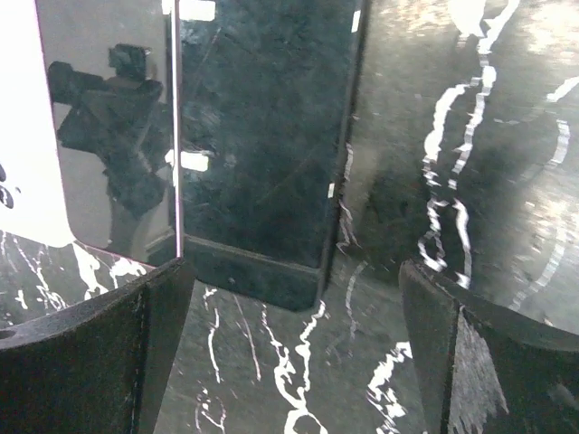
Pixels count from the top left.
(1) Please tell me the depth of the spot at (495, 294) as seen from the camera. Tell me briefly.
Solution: Around 14.6 cm.
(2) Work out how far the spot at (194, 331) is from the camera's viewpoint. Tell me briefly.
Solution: The depth is 22.4 cm.
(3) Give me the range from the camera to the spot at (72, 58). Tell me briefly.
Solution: I'd say 17.9 cm.
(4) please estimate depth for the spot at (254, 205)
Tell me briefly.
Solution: I'd estimate 17.1 cm.
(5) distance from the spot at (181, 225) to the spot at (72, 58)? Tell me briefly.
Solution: Somewhere around 8.7 cm.
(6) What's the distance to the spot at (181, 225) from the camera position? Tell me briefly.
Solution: The depth is 19.0 cm.
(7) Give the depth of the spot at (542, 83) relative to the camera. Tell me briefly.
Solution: Estimated at 11.6 cm.
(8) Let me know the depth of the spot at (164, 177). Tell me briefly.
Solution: The camera is 18.3 cm from the spot at (164, 177).
